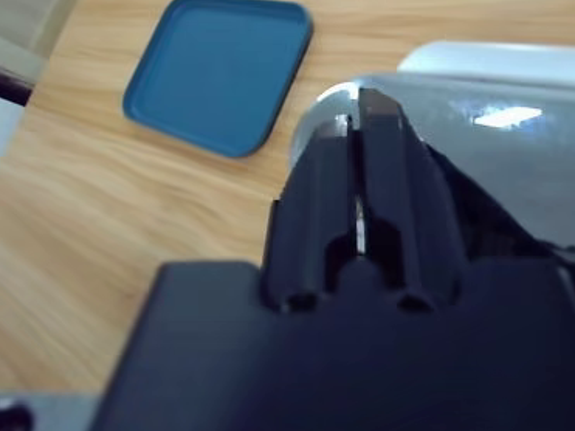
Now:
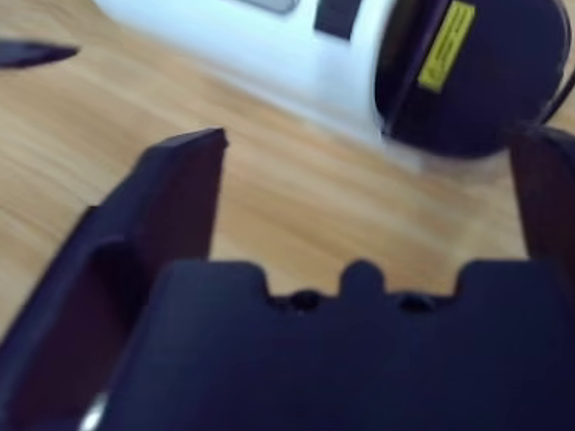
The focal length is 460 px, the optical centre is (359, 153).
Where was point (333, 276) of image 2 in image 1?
out of view
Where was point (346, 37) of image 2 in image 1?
out of view
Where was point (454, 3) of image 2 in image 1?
out of view
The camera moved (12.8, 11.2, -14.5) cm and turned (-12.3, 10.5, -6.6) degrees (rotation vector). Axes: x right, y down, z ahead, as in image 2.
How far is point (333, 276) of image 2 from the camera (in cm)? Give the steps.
Same point in image 1: out of view, so can't triangulate
Estimated depth ≈ 40.5 cm
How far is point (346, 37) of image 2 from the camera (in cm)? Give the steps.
Same point in image 1: out of view, so can't triangulate
Estimated depth ≈ 19.8 cm
